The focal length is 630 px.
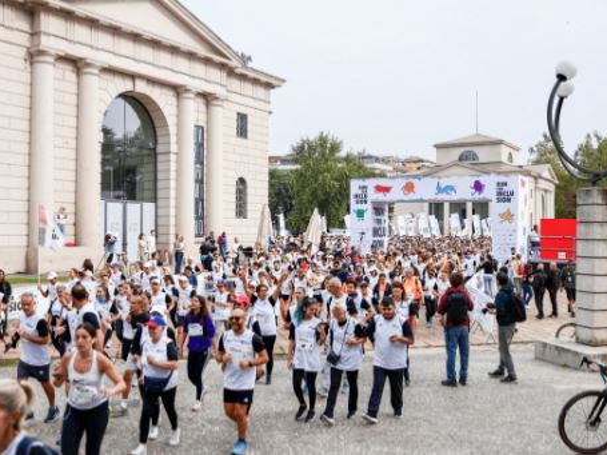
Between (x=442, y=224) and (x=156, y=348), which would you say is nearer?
(x=156, y=348)

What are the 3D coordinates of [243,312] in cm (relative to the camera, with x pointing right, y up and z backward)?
(-73, -104, -767)

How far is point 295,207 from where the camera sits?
73807mm

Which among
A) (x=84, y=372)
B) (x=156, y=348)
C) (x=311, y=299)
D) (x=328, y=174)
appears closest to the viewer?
(x=84, y=372)

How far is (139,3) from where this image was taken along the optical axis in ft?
89.1

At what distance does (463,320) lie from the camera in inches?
422

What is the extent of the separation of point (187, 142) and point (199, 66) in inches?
146

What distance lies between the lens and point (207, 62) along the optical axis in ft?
98.5

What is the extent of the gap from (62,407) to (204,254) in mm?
16515

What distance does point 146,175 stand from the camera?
29.4 m

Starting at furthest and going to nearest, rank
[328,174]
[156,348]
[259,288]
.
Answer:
[328,174], [259,288], [156,348]

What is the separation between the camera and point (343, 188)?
69.7m

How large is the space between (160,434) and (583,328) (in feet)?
28.4

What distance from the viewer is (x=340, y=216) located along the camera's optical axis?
234ft

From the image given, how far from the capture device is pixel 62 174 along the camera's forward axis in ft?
79.7

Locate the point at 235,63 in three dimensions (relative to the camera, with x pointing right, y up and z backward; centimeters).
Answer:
(-340, 818, -3143)

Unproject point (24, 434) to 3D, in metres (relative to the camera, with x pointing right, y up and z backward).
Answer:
(-1.62, -1.20, -3.64)

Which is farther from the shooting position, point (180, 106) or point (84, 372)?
point (180, 106)

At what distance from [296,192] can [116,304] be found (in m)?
60.1

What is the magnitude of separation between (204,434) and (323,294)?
5982mm

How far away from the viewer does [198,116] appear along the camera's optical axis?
30.3 m

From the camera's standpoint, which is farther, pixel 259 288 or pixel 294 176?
pixel 294 176

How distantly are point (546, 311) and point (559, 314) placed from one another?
0.75m
